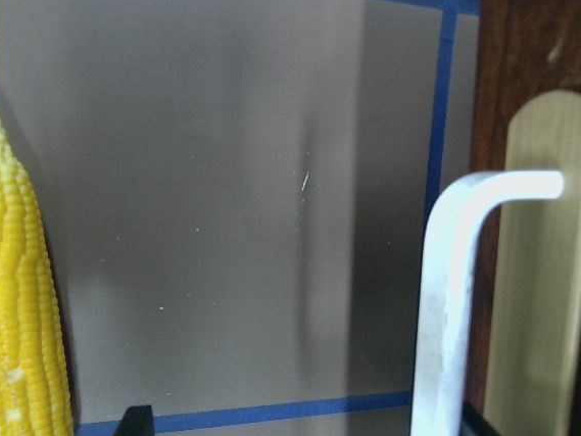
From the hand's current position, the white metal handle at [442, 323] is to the right.
